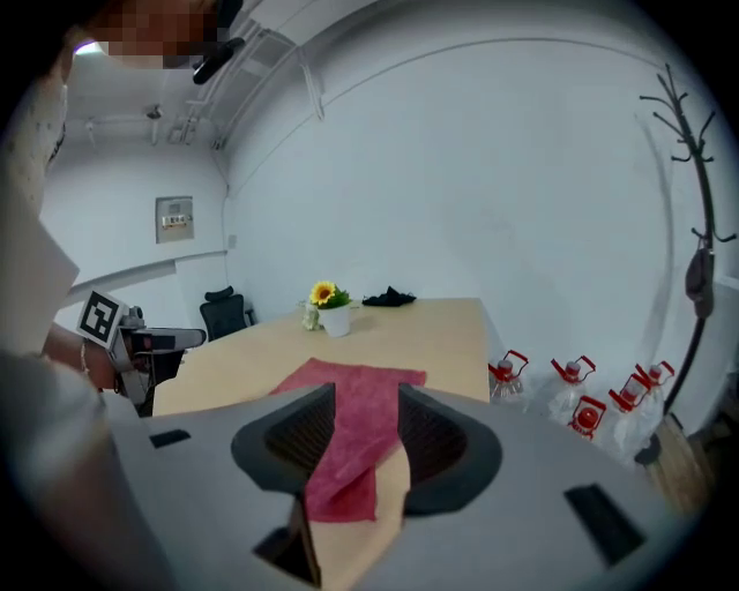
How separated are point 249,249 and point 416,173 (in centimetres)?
176.2

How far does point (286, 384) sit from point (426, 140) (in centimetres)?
107.7

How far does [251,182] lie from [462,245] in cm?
202.8

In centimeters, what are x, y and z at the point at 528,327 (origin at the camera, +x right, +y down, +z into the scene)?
(72.0, 12.8, 62.0)

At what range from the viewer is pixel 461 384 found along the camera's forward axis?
0.257 m

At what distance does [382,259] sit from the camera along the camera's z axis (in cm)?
92.0

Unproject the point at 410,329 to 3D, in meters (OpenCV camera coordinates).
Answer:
(0.129, 0.095, 0.524)

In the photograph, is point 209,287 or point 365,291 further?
point 209,287

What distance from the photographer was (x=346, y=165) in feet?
2.865

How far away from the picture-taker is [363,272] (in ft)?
3.289

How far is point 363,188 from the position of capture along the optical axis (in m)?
0.866

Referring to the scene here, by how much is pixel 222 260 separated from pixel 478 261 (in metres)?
2.616

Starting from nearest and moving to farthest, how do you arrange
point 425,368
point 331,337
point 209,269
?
point 425,368, point 331,337, point 209,269

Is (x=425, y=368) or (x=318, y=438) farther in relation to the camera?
(x=425, y=368)

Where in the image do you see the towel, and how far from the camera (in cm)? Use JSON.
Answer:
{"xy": [351, 434], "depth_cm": 20.1}

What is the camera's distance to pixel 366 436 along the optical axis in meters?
0.194

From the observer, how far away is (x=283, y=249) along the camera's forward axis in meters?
1.332

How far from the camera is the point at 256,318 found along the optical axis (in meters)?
1.871
